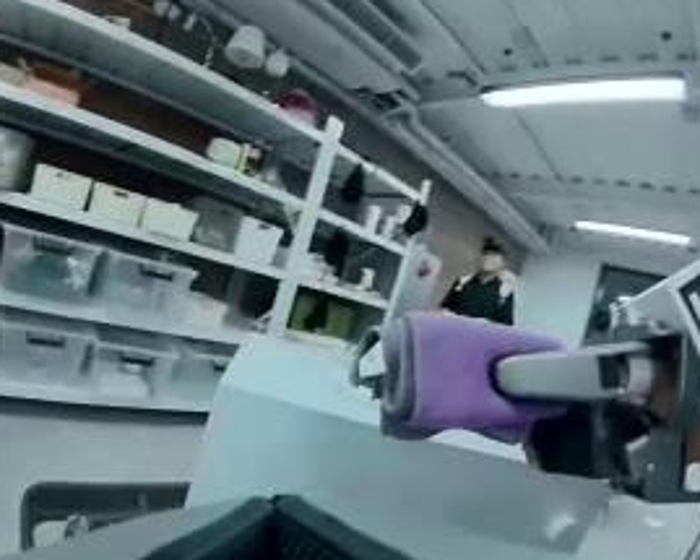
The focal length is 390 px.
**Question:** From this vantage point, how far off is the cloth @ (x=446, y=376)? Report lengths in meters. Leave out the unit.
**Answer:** 0.2

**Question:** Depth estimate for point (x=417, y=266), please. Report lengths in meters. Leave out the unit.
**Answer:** 3.1

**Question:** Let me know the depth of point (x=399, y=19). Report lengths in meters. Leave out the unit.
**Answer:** 2.5

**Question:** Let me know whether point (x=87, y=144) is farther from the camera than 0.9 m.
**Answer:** Yes

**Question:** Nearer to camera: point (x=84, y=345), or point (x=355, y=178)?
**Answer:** point (x=84, y=345)

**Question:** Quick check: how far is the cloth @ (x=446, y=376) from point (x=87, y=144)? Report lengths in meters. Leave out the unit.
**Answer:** 2.3

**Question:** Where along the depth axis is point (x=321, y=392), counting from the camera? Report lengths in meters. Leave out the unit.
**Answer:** 0.4

